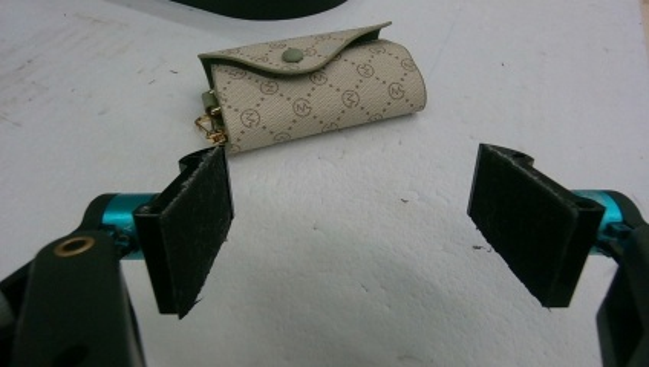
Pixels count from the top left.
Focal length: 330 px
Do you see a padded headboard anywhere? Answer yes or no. no
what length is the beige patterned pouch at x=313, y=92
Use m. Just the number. 0.107
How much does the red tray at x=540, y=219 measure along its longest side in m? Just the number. can't see any red tray
